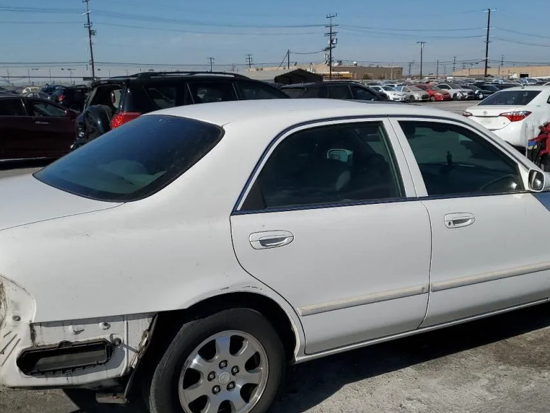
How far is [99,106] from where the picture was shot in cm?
1018

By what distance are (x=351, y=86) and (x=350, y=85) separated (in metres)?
0.14

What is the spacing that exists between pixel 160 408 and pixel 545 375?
2.42 meters

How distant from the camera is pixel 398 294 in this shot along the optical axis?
12.1 feet

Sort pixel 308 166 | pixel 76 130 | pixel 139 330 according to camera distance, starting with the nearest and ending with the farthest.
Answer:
1. pixel 139 330
2. pixel 308 166
3. pixel 76 130

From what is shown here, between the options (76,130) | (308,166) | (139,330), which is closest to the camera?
(139,330)

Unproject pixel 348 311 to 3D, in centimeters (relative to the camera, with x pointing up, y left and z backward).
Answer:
(-55, -39, -355)

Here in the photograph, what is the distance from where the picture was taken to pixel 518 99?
604 inches

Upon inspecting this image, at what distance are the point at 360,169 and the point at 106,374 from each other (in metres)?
1.74

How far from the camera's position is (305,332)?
344 centimetres

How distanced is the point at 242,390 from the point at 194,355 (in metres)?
0.36

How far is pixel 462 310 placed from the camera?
4.03m

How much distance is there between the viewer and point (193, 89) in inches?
421

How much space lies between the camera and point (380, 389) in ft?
12.9

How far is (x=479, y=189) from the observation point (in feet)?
13.7

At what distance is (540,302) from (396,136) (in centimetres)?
162

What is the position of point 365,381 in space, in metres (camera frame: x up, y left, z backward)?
(-1.06, -0.55, -4.06)

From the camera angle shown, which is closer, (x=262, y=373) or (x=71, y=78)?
(x=262, y=373)

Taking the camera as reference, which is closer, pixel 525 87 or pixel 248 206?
pixel 248 206

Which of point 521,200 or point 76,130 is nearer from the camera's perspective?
point 521,200

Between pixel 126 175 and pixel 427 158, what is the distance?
1736 mm

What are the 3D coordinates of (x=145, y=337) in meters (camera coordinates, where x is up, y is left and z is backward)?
(-0.58, 0.58, -3.01)

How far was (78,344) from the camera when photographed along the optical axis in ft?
9.47
